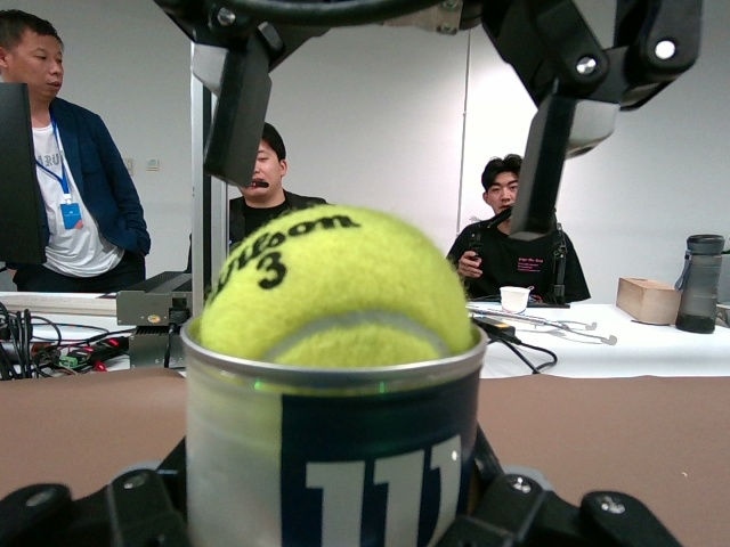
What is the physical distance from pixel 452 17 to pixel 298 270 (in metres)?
0.123

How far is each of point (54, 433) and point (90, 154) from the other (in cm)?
133.2

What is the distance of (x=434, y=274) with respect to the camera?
0.109 m

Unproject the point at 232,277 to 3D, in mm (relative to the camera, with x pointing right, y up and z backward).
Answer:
(-32, 0, -105)

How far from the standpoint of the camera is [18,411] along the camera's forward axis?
1.648 ft

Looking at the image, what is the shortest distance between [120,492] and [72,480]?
1.216 feet

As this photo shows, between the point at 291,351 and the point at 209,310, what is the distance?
28 millimetres

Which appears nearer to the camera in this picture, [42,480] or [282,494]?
[282,494]

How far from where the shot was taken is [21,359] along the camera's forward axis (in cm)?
65.2

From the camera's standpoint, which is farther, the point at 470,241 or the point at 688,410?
the point at 470,241

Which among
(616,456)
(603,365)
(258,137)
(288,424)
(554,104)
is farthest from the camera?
(603,365)

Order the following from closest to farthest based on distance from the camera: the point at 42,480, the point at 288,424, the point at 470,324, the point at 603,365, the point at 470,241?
the point at 288,424 < the point at 470,324 < the point at 42,480 < the point at 603,365 < the point at 470,241

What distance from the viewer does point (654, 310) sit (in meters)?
1.159

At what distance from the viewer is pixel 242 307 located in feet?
0.327

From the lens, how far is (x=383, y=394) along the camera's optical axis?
0.084 meters

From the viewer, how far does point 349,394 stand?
0.270ft

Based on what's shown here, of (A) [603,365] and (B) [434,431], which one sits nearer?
(B) [434,431]

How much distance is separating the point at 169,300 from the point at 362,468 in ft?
2.200

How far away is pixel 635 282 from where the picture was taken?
1.280m

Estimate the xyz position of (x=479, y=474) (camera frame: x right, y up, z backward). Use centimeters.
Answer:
(2.8, -5.0, -11.2)

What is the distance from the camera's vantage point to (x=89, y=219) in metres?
1.488

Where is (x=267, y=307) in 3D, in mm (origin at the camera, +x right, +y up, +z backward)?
(-22, -6, -97)

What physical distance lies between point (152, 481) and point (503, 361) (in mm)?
758
